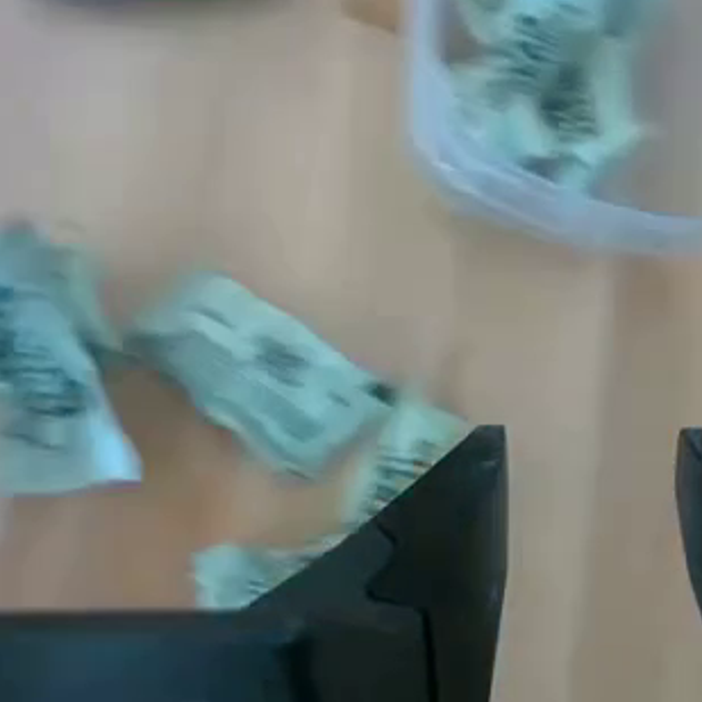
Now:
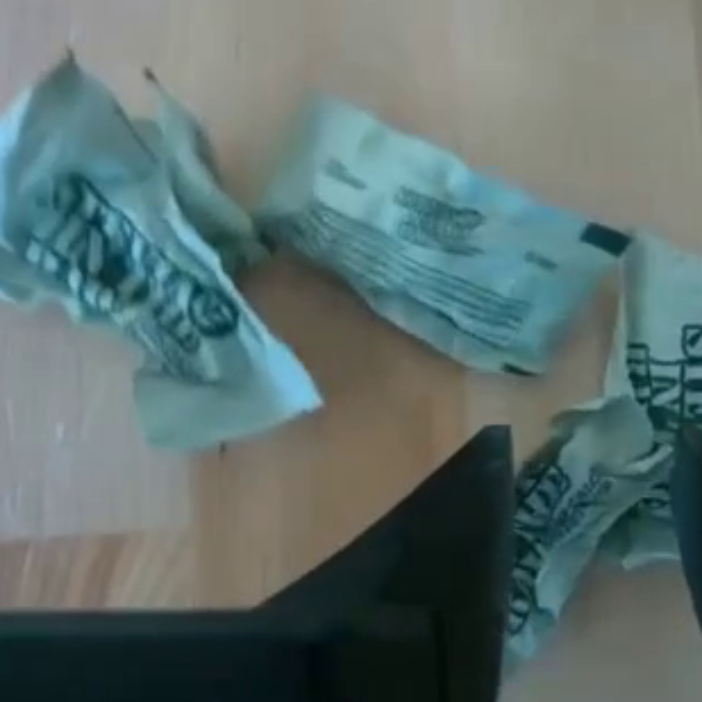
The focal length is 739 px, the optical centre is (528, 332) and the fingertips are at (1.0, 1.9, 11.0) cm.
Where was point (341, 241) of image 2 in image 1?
[203, 360]
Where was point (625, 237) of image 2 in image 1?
[395, 395]
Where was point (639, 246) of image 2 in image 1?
[401, 403]
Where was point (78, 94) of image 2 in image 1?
[25, 244]
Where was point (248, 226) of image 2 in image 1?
[117, 342]
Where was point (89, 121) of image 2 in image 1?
[27, 261]
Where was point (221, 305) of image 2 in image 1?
[80, 394]
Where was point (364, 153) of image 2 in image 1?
[236, 307]
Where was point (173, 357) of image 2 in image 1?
[27, 424]
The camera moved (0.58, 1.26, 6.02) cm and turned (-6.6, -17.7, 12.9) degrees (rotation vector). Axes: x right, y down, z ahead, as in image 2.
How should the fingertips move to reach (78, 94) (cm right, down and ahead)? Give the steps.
Same point in image 1: (25, 244)
Lens distortion: small
Corrected for the turn = (25, 244) rotated by (6.6, 17.7, -12.9) degrees = (289, 252)
Disparity in x = 289 - 78 = 211 px
Pixels from centre = 289 - 528 = -239 px
Depth = (focal length * move right - pixels from centre * move ahead) / disparity = (739 * 0.58 - (-239) * 6.02) / 211 = (428.62 - (-1438.78)) / 211 = 1867.4 / 211 = 8.9 cm
Right of the camera = (x - centre x) * depth / focal length = (78 - 528) * 8.9 / 739 = -5.4 cm
Down from the camera = (y - centre y) * depth / focal length = (94 - 332) * 8.9 / 739 = -2.9 cm
Offset = (right, down, depth) - fingertips = (-5.4, -2.9, 8.9) - (1.0, 1.9, 11.0) = (-6.4, -4.8, -2.1) cm
Would closing now pinch that exact spot? no
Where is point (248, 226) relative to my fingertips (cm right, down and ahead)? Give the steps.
Same point in image 1: (117, 342)
Lens distortion: small
Corrected for the turn = (117, 342) rotated by (6.6, 17.7, -12.9) degrees = (380, 318)
Disparity in x = 380 - 248 = 132 px
Pixels from centre = 380 - 528 = -148 px
Depth = (focal length * move right - pixels from centre * move ahead) / disparity = (739 * 0.58 - (-148) * 6.02) / 132 = (428.62 - (-890.96)) / 132 = 1319.58 / 132 = 10.0 cm
Right of the camera = (x - centre x) * depth / focal length = (248 - 528) * 10.0 / 739 = -3.8 cm
Down from the camera = (y - centre y) * depth / focal length = (226 - 332) * 10.0 / 739 = -1.4 cm
Offset = (right, down, depth) - fingertips = (-3.8, -1.4, 10.0) - (1.0, 1.9, 11.0) = (-4.8, -3.3, -1.0) cm
Would closing now pinch that exact spot? no
